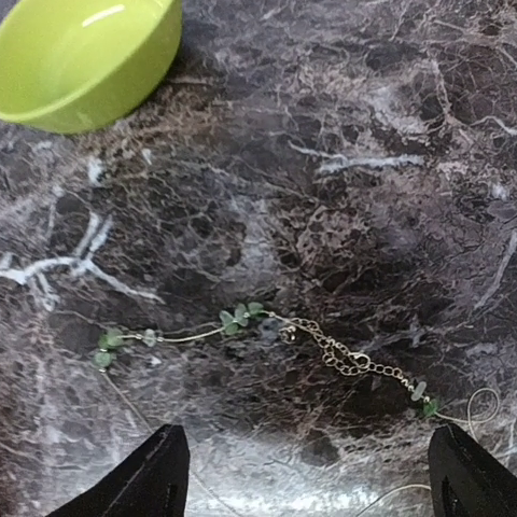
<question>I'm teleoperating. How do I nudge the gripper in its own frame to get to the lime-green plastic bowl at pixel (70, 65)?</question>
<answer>Left 13.7 centimeters, up 11.8 centimeters, forward 13.1 centimeters</answer>
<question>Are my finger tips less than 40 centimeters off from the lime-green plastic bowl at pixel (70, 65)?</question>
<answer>Yes</answer>
